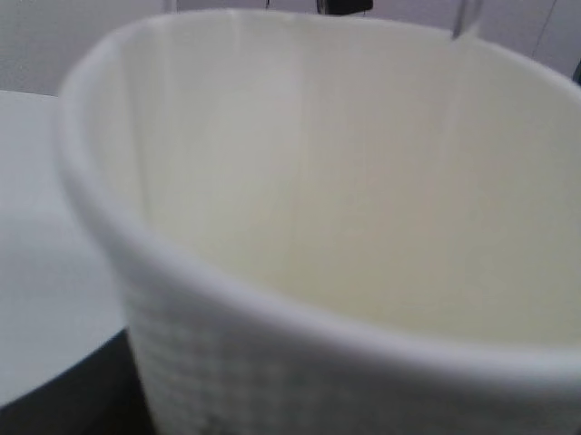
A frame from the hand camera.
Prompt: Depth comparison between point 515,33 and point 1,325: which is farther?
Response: Point 515,33 sits farther back.

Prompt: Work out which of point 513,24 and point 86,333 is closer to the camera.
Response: The closer one is point 86,333.

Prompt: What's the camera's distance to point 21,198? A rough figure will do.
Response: Looks like 14in.

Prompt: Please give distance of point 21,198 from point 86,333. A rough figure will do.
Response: They're about 6in apart.

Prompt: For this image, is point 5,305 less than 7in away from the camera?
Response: nope

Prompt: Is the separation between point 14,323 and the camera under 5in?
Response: nope

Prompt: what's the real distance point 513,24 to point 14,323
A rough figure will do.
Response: Close to 46in.

